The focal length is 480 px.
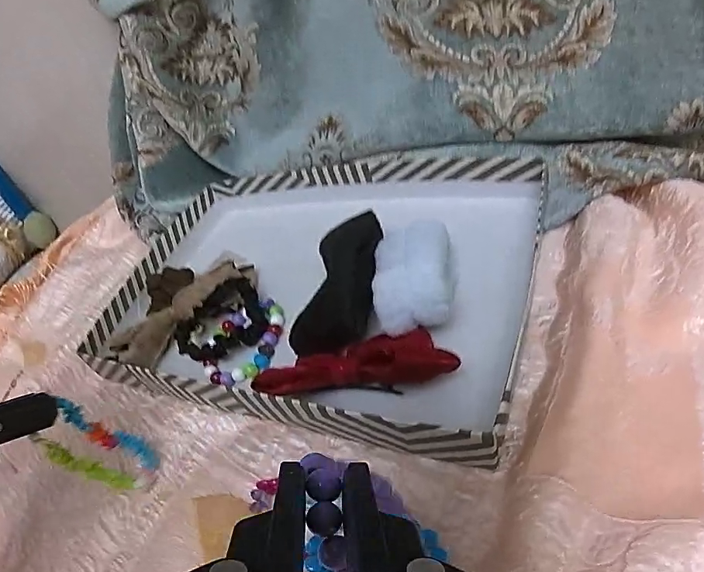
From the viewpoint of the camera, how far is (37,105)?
625 millimetres

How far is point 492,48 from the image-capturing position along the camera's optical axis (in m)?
0.359

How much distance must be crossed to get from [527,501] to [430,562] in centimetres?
12.5

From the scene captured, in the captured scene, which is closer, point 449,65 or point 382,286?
point 382,286

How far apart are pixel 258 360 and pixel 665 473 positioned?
0.820ft

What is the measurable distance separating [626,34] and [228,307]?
1.281 feet

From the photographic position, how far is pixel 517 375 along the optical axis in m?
0.239

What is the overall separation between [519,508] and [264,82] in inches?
17.02

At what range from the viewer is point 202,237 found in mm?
465

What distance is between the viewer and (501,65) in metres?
0.362

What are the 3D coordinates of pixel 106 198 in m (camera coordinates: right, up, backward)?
(-0.403, 0.159, -0.716)

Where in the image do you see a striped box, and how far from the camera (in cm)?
[371, 428], 22.2 cm

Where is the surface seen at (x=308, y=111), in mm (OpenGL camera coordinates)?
(-41, 176, -455)

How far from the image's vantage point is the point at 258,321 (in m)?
0.333

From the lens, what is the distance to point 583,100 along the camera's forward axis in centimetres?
34.0

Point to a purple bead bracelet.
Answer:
[325, 490]

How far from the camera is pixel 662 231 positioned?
0.283 meters

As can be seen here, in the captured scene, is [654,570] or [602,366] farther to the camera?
[602,366]
